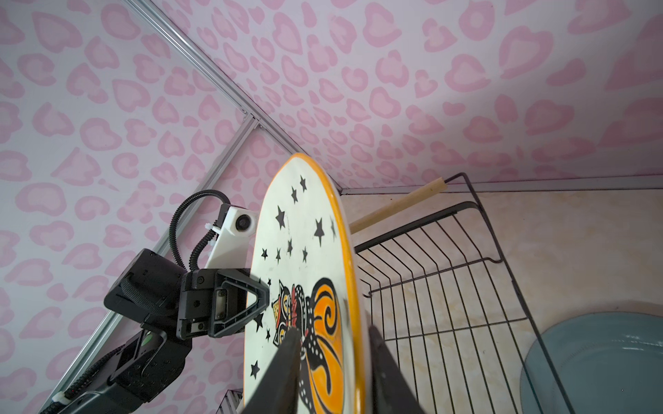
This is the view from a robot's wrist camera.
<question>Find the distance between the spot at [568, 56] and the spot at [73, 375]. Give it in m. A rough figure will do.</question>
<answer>1.04</answer>
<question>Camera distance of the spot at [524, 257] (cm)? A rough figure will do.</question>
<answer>38</answer>
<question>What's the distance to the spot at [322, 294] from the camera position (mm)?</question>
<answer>118</answer>
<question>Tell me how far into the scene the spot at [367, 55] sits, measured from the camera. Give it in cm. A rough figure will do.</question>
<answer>42</answer>
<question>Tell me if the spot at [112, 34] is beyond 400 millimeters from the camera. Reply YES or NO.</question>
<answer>YES</answer>
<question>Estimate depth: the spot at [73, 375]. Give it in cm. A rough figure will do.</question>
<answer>52</answer>
